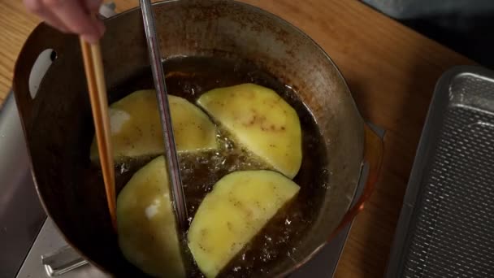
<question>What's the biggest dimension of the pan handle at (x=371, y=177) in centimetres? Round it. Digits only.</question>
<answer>10</answer>
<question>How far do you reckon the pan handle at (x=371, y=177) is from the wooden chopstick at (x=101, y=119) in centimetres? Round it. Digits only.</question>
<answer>23</answer>
